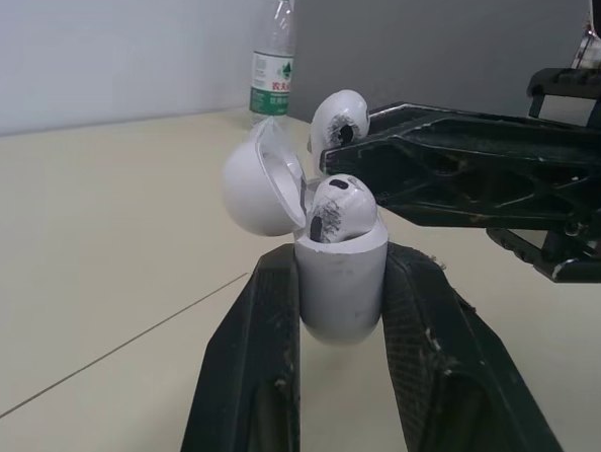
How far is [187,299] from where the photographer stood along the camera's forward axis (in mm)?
275

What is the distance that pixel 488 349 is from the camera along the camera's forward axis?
63 mm

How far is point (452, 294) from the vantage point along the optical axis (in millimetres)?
72

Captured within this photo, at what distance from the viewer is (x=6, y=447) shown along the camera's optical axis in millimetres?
177

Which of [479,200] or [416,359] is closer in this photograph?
[416,359]

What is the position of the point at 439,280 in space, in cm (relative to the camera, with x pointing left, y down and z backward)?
(-2.7, 1.0, -7.5)

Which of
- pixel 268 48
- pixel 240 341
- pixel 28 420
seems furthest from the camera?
pixel 268 48

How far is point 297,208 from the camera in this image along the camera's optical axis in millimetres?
82

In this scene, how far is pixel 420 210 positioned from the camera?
0.096 m

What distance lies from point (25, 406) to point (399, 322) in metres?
0.207

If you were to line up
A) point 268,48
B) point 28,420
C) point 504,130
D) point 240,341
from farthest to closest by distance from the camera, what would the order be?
1. point 268,48
2. point 28,420
3. point 504,130
4. point 240,341

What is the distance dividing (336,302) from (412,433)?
0.027 metres

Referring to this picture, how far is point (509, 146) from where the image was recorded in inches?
3.57

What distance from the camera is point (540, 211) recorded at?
9.7 centimetres

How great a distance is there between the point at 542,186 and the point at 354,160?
0.151 feet

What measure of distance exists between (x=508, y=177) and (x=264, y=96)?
60.1cm

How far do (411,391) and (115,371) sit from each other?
0.202 m

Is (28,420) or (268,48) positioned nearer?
(28,420)

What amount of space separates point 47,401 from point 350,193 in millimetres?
205

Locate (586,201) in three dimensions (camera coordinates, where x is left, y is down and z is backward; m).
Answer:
(-0.071, -0.006, -0.096)

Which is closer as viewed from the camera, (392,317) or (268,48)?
(392,317)

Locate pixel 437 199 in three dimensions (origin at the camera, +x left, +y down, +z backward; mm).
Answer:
(-33, -6, -94)

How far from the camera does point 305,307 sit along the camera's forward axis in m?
0.085
